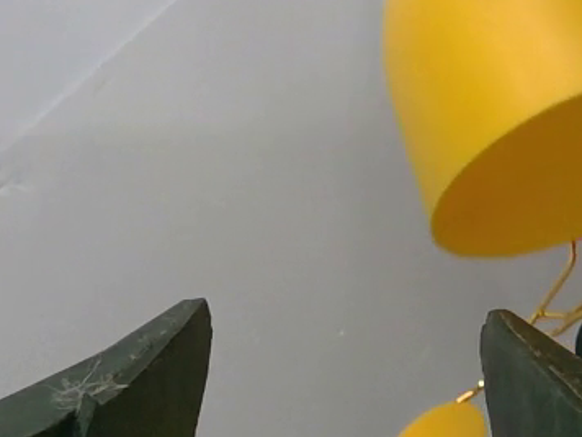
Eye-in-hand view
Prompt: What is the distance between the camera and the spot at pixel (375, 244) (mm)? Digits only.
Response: 658

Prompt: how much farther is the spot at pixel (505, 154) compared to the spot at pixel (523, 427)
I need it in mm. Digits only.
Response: 42

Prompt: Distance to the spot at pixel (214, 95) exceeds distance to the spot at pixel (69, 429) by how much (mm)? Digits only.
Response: 543

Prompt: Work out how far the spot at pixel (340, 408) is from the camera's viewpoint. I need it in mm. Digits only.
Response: 674

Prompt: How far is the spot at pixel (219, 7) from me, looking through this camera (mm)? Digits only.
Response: 614

